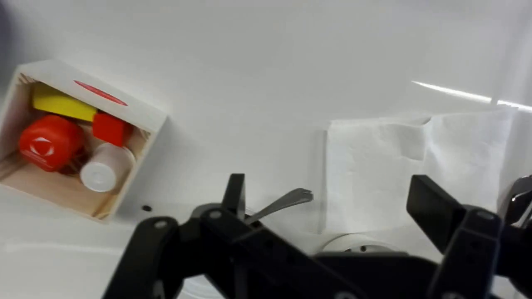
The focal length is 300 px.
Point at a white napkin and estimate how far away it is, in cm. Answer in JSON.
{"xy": [447, 146], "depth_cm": 42.9}
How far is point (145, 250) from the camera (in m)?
0.094
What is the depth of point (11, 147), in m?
0.313
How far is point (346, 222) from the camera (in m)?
0.463
